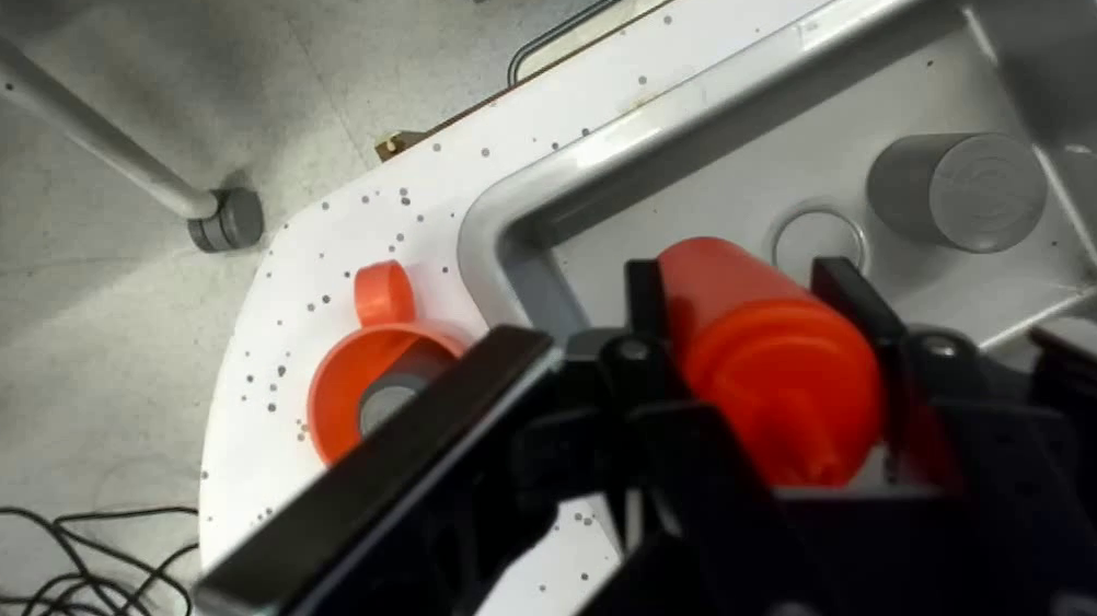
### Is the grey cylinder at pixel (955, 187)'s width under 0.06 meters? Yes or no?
Yes

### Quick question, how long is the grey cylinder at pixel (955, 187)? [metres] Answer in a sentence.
Measured end to end, the grey cylinder at pixel (955, 187) is approximately 0.071 meters.

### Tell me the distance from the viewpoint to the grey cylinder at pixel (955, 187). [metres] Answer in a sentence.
The grey cylinder at pixel (955, 187) appears at a camera distance of 0.288 meters.

